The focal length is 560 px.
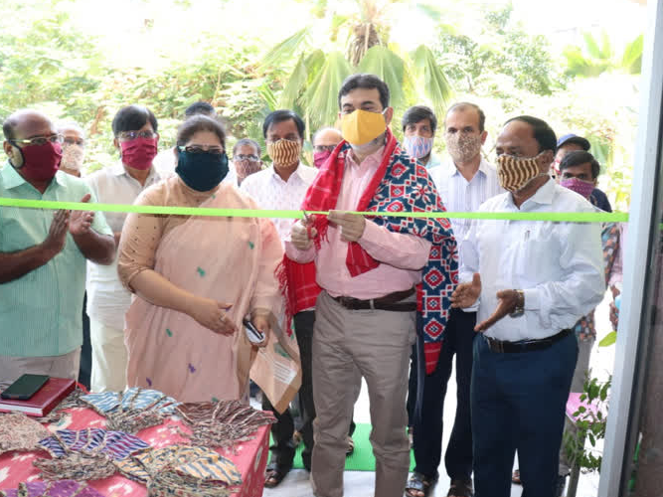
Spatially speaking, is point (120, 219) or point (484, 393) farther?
point (120, 219)

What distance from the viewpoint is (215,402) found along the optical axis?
6.21ft

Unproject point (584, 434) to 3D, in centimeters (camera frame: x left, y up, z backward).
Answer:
(-98, -72, -221)

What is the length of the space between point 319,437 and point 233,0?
953 cm

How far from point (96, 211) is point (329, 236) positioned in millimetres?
978

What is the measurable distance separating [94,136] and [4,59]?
6.62 ft

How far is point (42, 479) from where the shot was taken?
136 centimetres

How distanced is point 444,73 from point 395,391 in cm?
672

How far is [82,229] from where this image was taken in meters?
2.28

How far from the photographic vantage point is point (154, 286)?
2058mm

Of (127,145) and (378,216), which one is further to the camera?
(127,145)

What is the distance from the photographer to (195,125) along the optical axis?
213 centimetres

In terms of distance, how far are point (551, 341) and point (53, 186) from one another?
203 centimetres

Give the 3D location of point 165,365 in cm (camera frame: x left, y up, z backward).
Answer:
(66, -46, -222)

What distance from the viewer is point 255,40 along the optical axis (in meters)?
9.48

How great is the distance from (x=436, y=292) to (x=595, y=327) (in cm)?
78

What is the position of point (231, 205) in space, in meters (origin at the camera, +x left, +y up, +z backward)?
(0.39, 0.17, -2.21)

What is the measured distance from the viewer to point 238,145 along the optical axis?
3728 millimetres

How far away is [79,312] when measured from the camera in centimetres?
235

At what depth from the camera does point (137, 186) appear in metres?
2.84

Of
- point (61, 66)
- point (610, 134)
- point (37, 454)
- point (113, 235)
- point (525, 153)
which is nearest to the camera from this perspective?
point (37, 454)

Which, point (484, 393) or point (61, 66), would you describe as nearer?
point (484, 393)

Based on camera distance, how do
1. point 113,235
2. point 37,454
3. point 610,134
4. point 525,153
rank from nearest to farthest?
point 37,454 → point 525,153 → point 113,235 → point 610,134
